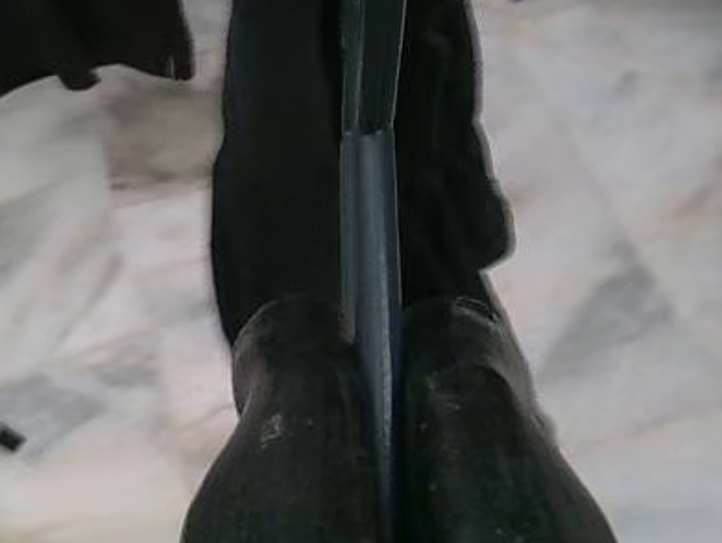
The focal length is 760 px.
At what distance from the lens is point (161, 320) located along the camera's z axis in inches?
38.33

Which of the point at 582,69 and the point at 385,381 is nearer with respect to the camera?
the point at 385,381

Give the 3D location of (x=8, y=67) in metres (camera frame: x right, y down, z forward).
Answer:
(-0.513, -0.297, 1.068)

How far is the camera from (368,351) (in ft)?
0.271

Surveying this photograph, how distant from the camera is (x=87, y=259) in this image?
3.415 ft

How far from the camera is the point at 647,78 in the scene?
107.5cm

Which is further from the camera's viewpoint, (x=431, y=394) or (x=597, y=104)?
(x=597, y=104)

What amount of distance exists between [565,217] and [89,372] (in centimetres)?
64.3

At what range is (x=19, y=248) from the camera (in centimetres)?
107.0

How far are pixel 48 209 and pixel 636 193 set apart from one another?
0.826 metres

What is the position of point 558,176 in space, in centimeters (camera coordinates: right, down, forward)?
(25.8, -12.4, 100.9)

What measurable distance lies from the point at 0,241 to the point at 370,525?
1.155m

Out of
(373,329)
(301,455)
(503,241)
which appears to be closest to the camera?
(301,455)

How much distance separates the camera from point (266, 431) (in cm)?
6.6

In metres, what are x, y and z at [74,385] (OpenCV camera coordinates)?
(-0.369, 0.146, 0.941)

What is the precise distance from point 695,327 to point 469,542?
35.77 inches

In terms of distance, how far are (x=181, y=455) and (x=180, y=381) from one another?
0.313 ft

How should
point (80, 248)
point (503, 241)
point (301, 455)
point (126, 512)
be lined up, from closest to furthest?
point (301, 455), point (503, 241), point (126, 512), point (80, 248)

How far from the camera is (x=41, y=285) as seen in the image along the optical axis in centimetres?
102.9

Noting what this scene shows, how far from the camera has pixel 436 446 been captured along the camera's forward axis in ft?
0.217

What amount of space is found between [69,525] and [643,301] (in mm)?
725

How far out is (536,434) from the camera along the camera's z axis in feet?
0.230

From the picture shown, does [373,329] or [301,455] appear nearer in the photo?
[301,455]
